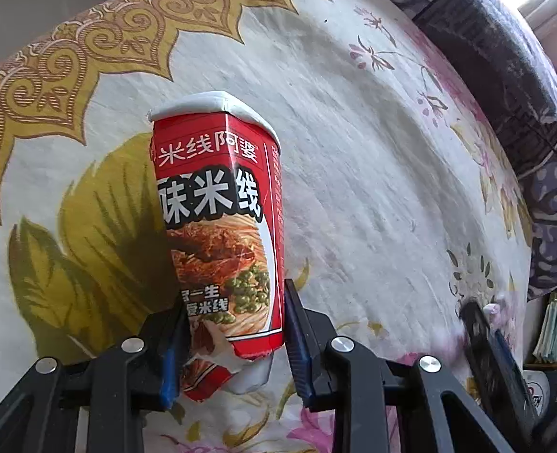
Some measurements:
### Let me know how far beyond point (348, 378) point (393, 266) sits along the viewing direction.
roughly 0.108 m

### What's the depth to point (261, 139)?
roughly 0.101 m

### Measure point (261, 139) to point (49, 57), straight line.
roughly 0.147 m

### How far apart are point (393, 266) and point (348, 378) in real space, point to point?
roughly 0.122 m

